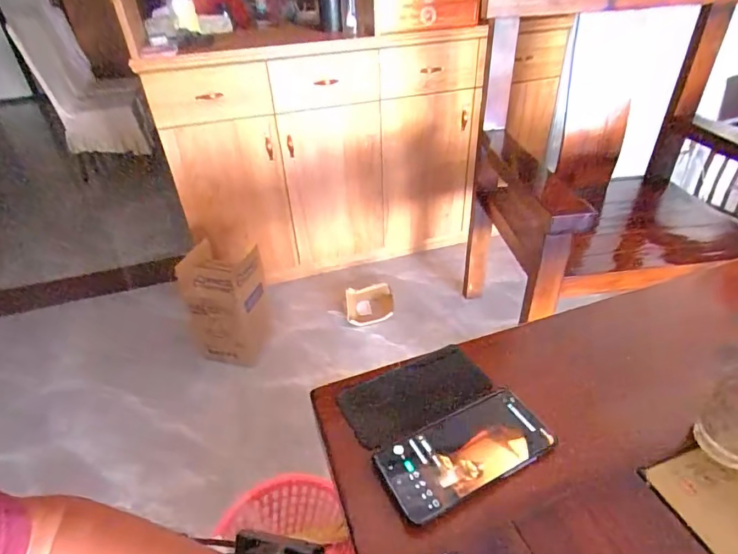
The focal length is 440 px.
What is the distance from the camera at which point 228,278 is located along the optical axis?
1.321 meters

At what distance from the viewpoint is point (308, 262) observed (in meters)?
1.774

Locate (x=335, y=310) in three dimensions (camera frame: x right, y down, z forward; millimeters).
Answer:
(-126, 128, 1662)

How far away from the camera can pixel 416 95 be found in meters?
1.686

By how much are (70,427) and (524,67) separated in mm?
2049

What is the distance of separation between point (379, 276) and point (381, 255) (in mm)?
101

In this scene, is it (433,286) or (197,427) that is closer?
(197,427)

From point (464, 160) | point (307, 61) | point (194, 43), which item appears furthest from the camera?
point (464, 160)

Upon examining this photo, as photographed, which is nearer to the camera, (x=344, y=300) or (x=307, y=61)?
(x=307, y=61)

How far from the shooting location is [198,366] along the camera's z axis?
1.464 metres

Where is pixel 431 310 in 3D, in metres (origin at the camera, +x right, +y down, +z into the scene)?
(0.241, 0.127, 1.681)

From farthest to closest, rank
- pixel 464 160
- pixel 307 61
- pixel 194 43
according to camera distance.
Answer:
pixel 464 160
pixel 194 43
pixel 307 61

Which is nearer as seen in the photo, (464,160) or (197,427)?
(197,427)

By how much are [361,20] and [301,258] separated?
94.7 centimetres

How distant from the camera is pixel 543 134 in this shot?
203.5cm

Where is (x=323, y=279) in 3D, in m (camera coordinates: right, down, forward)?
(-0.189, 0.009, 1.826)

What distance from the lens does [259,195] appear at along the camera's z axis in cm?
161.4

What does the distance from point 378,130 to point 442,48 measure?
368 mm

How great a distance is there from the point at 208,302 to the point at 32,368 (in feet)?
2.202

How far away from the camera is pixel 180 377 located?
143.9cm

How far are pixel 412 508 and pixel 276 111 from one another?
1.396 m

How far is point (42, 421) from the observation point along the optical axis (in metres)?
1.331

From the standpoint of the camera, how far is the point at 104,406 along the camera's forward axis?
4.491 ft
